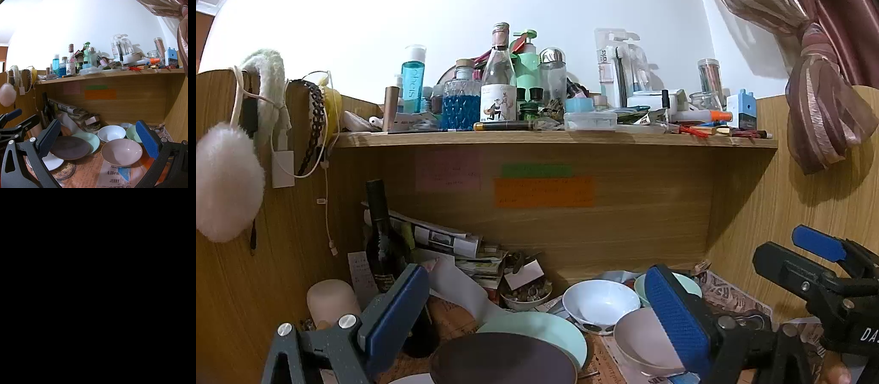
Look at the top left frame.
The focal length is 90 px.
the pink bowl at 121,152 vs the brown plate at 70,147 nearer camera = The pink bowl
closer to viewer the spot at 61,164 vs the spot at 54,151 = The spot at 61,164
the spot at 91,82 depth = 0.55 meters
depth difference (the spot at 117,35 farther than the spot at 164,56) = 0.09 meters
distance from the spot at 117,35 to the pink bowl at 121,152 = 0.57 meters
